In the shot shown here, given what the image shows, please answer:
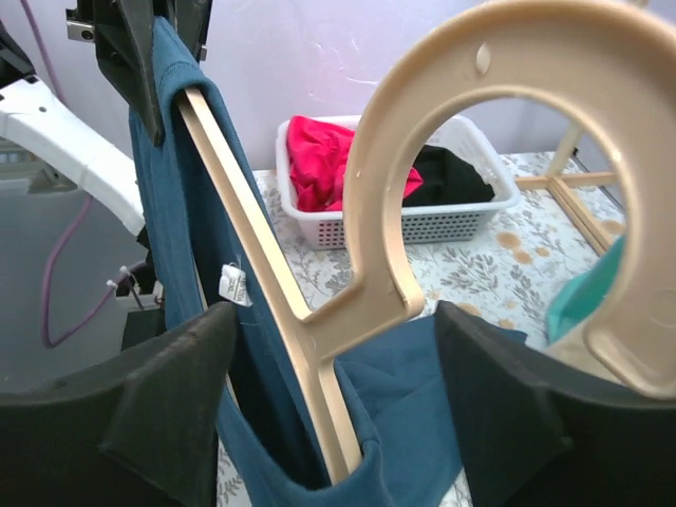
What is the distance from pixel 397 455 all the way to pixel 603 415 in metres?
0.429

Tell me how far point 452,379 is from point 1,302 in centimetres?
67.8

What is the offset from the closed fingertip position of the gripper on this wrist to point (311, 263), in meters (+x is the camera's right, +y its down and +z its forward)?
(-0.041, -0.011, 0.488)

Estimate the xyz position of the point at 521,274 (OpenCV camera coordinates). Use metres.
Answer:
(0.281, 0.024, 0.635)

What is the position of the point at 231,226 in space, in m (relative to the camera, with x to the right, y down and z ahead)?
(-0.043, -0.013, 0.168)

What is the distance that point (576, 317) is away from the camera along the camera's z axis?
1.284ft

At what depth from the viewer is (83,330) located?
54.8cm

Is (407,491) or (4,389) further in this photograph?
(4,389)

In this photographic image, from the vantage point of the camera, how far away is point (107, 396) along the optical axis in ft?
0.224

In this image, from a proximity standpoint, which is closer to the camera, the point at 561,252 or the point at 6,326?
the point at 6,326

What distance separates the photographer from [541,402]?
0.071 meters

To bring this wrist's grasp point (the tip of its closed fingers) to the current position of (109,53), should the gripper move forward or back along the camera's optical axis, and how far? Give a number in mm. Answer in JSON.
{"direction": "forward", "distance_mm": 92}

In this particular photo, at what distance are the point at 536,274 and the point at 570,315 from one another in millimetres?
246

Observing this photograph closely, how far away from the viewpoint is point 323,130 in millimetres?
687

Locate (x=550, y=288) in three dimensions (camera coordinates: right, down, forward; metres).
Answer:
(0.318, 0.046, 0.617)

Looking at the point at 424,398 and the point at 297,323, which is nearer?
the point at 297,323

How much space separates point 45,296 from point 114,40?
0.477m

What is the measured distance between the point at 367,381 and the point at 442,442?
0.339 ft

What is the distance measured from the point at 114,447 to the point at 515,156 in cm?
92.1

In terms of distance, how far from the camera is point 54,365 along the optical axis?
0.511 m

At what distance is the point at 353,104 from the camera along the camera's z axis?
2.550 ft

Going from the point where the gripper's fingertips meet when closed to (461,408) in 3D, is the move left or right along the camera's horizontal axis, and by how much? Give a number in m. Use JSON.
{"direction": "right", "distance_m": 0.036}

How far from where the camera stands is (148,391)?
0.082 metres

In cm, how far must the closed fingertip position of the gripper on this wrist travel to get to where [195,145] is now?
10.3

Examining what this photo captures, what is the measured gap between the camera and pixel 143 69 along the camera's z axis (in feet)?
0.697

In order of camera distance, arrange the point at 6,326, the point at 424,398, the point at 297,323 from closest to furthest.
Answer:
the point at 297,323 → the point at 424,398 → the point at 6,326

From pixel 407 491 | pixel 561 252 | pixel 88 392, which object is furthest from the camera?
pixel 561 252
